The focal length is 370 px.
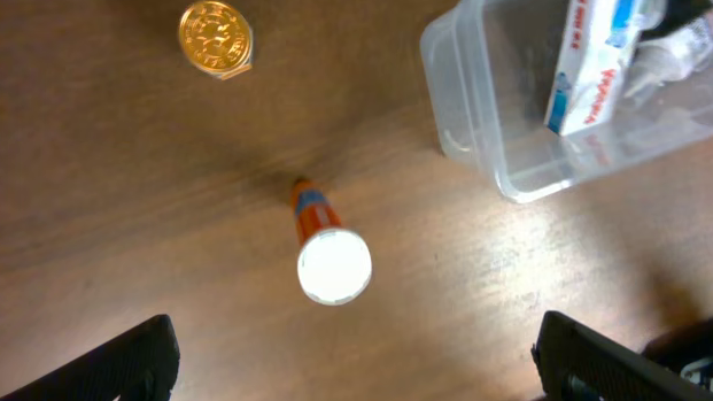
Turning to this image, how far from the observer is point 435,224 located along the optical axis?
332mm

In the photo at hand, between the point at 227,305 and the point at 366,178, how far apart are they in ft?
0.51

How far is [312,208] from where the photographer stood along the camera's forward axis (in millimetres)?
221

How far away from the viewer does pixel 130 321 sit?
0.30 meters

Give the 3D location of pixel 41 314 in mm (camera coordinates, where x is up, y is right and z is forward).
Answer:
(-86, -238, 281)

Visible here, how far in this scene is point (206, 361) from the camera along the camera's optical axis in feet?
1.04

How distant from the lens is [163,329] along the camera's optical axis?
0.298ft

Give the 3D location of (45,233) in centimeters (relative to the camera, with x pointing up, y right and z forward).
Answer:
(-2.4, -22.6, 27.0)

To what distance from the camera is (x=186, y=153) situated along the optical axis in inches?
10.95

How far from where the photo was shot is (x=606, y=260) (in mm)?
383

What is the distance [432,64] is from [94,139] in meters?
0.26

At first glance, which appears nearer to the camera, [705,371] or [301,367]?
[301,367]

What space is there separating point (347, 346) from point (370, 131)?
0.20m

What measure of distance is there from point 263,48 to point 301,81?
3.5cm

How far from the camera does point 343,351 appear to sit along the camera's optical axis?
0.34 m

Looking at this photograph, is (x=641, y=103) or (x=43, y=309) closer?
(x=43, y=309)

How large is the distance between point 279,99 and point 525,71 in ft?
0.68

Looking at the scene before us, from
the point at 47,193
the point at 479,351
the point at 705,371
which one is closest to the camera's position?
the point at 47,193

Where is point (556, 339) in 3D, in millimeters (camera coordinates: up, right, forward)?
(-33, 47, 86)

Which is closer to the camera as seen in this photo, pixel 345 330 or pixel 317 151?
pixel 317 151

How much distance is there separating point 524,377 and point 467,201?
21.6cm

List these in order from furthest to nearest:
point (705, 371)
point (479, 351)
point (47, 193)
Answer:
1. point (705, 371)
2. point (479, 351)
3. point (47, 193)

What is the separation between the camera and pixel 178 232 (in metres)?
0.29
